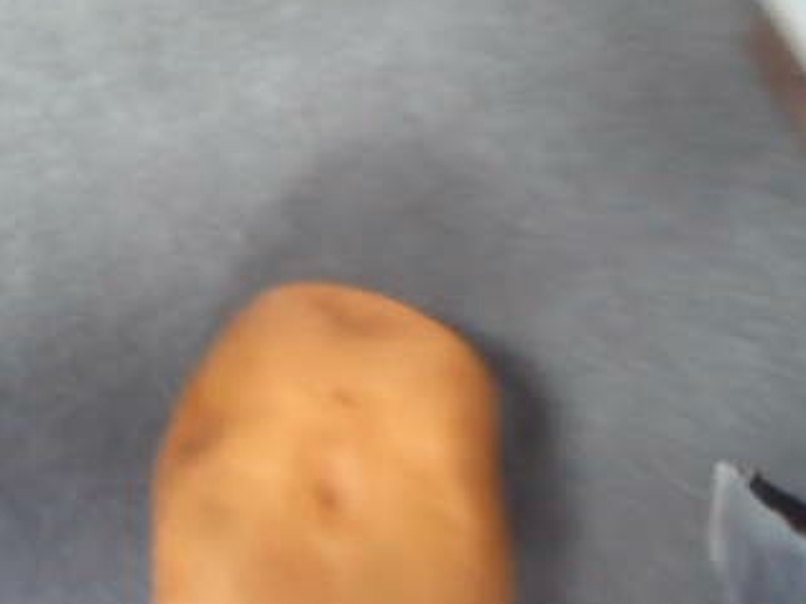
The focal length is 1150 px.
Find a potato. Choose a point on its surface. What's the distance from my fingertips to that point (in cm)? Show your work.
Where the fingertips would meet: pixel (341, 493), depth ≈ 13.4 cm
Potato: pixel (330, 541), depth ≈ 17.8 cm
Forward = object depth - fingertip depth = 17.8 - 13.4 = 4.4 cm
Right of the fingertips ≈ -0.2 cm
Down from the fingertips ≈ 1.6 cm
Distance = √(forward² + right² + down²) = √(4.4² + (-0.2)² + 1.6²) = 4.7 cm
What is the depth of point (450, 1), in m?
0.263
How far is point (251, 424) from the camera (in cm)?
18.7
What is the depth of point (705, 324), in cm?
23.6
